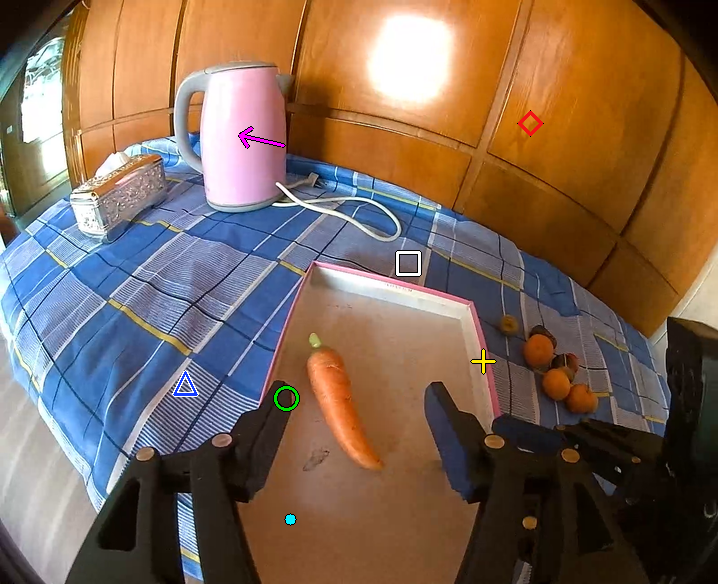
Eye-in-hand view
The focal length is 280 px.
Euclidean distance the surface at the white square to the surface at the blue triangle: 30.1 centimeters
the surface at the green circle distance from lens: 10.8 centimeters
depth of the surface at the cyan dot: 14.1 centimeters
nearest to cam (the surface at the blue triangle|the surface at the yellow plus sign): the surface at the blue triangle
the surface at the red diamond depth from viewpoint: 32.7 centimeters
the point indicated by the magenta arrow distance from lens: 30.5 centimeters
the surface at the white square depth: 36.5 centimeters
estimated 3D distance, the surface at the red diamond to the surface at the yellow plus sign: 43.2 centimeters
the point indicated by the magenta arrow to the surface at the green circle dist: 37.2 centimeters
